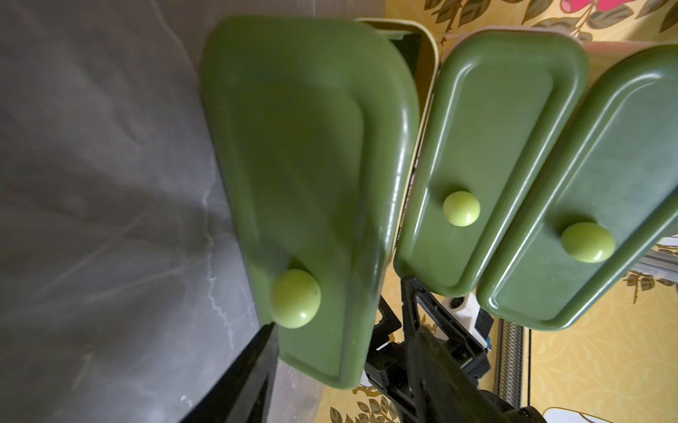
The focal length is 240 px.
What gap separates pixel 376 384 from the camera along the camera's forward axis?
0.211 metres

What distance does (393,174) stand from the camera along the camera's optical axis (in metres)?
0.067

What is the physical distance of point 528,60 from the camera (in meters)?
0.125

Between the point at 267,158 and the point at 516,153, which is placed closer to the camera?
the point at 267,158

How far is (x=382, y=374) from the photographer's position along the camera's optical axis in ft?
0.675

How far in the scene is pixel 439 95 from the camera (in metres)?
0.147

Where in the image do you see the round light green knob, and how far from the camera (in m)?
(295,298), 0.099 m

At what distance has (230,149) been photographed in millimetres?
84

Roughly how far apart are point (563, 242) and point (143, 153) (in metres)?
0.224

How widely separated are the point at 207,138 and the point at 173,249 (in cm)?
4.0

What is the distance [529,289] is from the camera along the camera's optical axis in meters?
0.182

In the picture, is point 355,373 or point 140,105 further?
point 355,373

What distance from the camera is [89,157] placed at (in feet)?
0.187

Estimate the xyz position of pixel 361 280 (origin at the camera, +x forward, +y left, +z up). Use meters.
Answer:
(0.092, -0.008, -0.027)

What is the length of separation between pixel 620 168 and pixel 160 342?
23.7 centimetres

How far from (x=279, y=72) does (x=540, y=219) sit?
181 millimetres

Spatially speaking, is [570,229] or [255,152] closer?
[255,152]

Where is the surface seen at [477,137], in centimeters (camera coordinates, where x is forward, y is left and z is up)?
(15.0, -8.6, 4.0)
